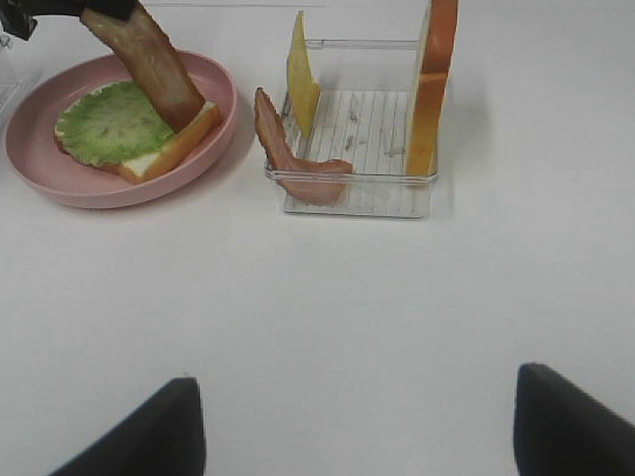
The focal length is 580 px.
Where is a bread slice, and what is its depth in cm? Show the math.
Pixel: (436, 46)
Endpoints: (414, 85), (444, 89)
Size in the image = √((444 − 414)² + (89 − 85)²) = 30 px
Real size ≈ 2.2 cm
Depth = focal length × real size ÷ size in the image = 580 × 2.2 ÷ 30 = 42.5 cm
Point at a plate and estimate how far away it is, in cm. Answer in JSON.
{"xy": [49, 170], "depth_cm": 51.5}
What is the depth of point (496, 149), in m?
0.52
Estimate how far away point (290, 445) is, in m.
0.36
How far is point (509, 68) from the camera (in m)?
0.60
